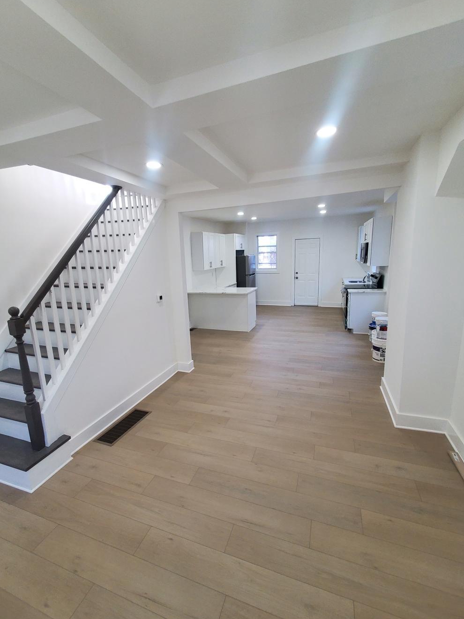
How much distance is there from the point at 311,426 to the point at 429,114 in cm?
262

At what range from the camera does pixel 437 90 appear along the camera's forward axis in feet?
5.54

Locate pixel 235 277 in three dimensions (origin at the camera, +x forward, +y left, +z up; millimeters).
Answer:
(7882, -80, 860)

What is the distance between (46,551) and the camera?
1589 millimetres

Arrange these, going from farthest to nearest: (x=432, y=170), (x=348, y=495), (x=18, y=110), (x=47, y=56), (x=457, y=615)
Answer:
(x=432, y=170) > (x=348, y=495) > (x=18, y=110) > (x=457, y=615) > (x=47, y=56)

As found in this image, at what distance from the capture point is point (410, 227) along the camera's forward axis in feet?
8.48

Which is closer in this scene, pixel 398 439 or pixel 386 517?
pixel 386 517

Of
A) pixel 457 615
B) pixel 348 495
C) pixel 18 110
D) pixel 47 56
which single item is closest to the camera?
pixel 47 56

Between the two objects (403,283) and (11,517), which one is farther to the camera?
(403,283)

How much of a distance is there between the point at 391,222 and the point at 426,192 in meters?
3.00

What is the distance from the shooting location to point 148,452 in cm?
243

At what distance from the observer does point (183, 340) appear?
4.11 metres

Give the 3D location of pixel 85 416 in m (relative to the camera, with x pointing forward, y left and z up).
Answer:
(2.57, 1.38, -1.00)

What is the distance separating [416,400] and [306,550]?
5.83ft

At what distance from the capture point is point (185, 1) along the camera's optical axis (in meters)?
1.04

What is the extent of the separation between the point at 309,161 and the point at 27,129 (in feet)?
7.76

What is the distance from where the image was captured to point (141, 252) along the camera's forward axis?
329 cm

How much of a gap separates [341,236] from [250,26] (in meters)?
7.51

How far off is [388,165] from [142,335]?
3.14 metres

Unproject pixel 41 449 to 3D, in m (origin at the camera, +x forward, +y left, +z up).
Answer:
(2.14, 1.51, -1.11)

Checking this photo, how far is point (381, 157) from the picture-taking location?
110 inches

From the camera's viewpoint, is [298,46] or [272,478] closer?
[298,46]

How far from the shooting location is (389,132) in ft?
7.42
